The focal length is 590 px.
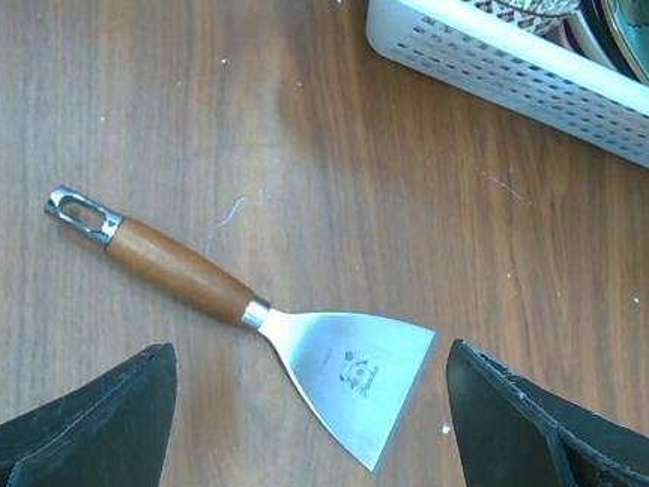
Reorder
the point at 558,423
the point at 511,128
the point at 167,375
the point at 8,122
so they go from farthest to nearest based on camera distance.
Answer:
1. the point at 511,128
2. the point at 8,122
3. the point at 167,375
4. the point at 558,423

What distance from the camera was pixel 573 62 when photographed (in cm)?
28.8

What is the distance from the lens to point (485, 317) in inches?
14.39

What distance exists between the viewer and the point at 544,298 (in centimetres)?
37.9

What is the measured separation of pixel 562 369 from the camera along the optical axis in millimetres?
372

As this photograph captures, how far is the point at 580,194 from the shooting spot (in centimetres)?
40.4

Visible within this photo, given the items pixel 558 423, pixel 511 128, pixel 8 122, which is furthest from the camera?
pixel 511 128

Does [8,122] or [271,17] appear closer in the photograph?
[8,122]

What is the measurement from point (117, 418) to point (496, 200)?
32.4 centimetres

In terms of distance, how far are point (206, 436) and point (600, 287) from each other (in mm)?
271

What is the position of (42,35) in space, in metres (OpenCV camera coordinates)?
(-0.156, -0.115, 0.331)

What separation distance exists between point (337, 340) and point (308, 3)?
211mm

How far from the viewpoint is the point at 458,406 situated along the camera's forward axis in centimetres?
13.6

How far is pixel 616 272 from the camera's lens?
0.399 metres

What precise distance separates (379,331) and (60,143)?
0.672 feet

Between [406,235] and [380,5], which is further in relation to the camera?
[406,235]

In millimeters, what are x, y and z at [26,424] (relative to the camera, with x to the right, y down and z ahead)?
(-47, 28, 90)

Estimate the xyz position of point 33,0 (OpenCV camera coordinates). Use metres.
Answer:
(-0.162, -0.134, 0.333)

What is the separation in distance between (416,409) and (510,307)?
0.090m

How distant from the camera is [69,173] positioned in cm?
31.8

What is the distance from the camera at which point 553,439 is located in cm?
8.4

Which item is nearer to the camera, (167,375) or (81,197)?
(167,375)

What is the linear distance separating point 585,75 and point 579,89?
0.113 ft
